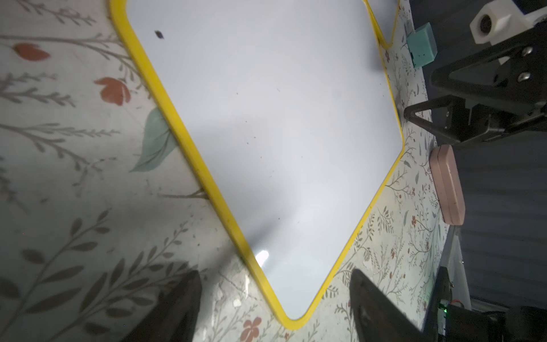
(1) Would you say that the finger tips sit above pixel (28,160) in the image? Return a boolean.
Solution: False
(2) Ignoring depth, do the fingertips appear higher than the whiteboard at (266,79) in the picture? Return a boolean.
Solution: False
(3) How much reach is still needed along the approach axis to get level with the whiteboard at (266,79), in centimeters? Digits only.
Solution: 8.8
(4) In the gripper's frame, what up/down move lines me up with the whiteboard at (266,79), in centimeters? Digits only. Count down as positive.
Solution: -8.1
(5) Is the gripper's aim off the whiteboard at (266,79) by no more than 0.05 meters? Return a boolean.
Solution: False
